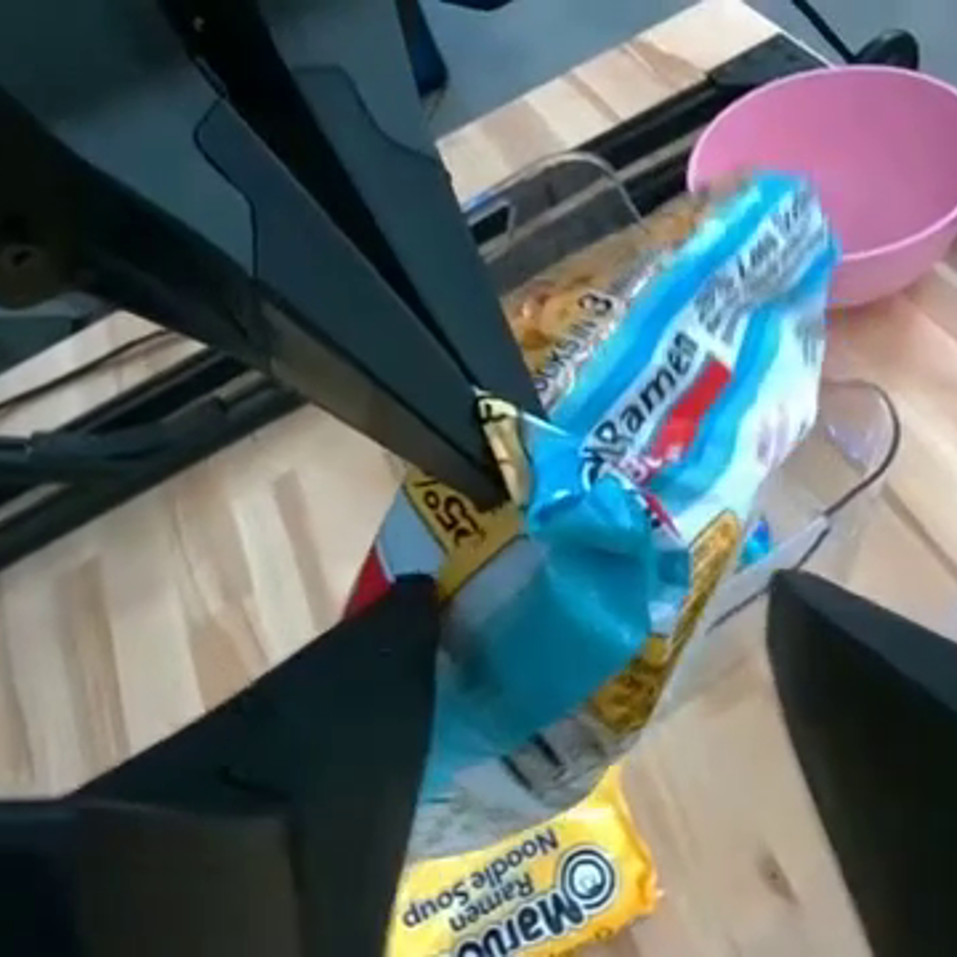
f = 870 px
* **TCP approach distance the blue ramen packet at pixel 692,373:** 23 mm.
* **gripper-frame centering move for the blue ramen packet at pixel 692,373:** Right by 11 mm and up by 27 mm.
